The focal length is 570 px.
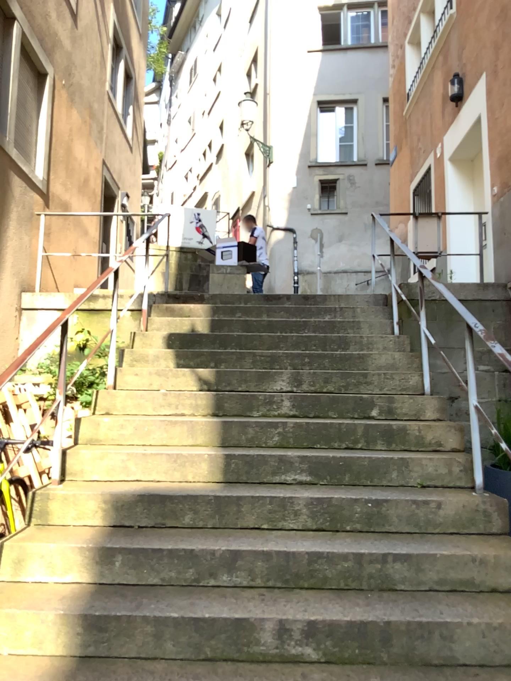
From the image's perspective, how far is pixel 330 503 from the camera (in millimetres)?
2883

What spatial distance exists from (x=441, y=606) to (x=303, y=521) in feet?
2.44

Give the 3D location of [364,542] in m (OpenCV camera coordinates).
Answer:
(0.50, 0.95, 2.62)

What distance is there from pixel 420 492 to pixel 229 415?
4.15ft

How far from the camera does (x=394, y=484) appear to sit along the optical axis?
3.01 metres

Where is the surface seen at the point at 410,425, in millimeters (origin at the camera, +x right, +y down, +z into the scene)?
(948, 539, 3496)

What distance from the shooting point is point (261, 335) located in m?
4.90

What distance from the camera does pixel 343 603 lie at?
2281mm

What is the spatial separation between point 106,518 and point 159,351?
6.47 ft

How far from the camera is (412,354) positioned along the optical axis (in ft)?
14.9

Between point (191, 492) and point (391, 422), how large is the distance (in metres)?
1.34

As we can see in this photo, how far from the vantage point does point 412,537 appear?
2662mm

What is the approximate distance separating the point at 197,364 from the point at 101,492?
5.16 feet

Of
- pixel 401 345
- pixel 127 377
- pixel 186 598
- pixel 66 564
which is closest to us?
pixel 186 598

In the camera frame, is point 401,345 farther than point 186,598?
Yes

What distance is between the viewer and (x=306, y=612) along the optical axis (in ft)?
7.22

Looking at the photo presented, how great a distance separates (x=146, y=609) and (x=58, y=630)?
34 centimetres

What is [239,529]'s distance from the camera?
8.97 feet

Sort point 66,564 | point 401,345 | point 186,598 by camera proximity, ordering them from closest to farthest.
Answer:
point 186,598 → point 66,564 → point 401,345

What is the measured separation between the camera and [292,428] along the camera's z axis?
11.3ft

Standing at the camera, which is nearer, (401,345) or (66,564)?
(66,564)

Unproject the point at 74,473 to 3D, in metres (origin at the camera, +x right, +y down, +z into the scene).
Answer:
(-1.00, 0.74, 3.11)
